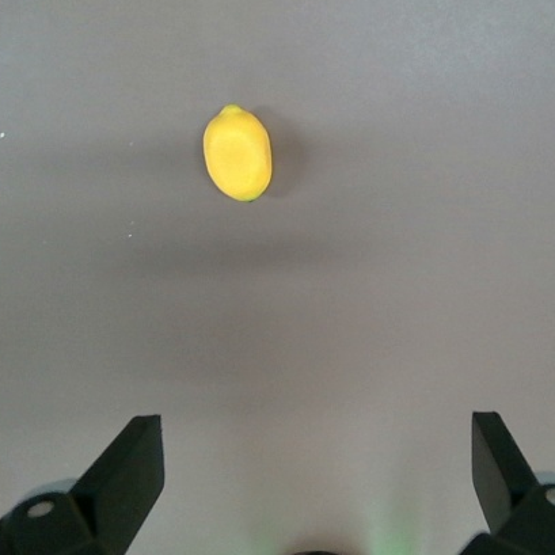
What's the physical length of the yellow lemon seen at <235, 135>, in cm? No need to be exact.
Approx. 9 centimetres
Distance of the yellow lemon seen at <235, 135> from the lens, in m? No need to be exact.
Approx. 0.47 metres
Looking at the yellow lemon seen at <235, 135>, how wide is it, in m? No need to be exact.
Approx. 0.06 metres
